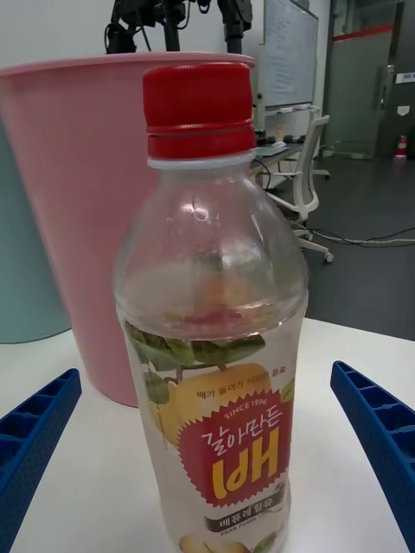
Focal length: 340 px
Prompt: What's the camera depth reading for pixel 328,161? Use a full sentence.
Response: In this image, the depth of pixel 328,161 is roughly 573cm.

Prompt: Of pixel 354,94 and pixel 62,19, is the latter farther from the camera? Write 1 for yes and 0 for no.
Response: 0

Prompt: Pixel 264,442 from pixel 62,19, distance? Use a full sentence.
Response: Going straight from pixel 264,442 to pixel 62,19 covers 196cm.

Prompt: I'd like the distance from the camera to pixel 292,36. Use a full sentence.
Response: From the lens, pixel 292,36 is about 327cm away.

Prompt: pixel 264,442 vs pixel 57,206, which is further away
Use a full sentence.
Response: Of pixel 264,442 and pixel 57,206, the camera is farther from pixel 57,206.

Prompt: How far apart, point to point, are pixel 263,297 and pixel 57,206? Use a full sentence.
Response: Between pixel 263,297 and pixel 57,206, the distance is 14cm.

Prompt: From the camera, how far is pixel 263,297? Use a full sentence.
Response: Pixel 263,297 appears at a camera distance of 10cm.

Prompt: If you stretched a string from pixel 328,161 straight to pixel 292,36, how long would it be? Use a full sentence.
Response: Pixel 292,36 lies at a distance from pixel 328,161 of about 278cm.

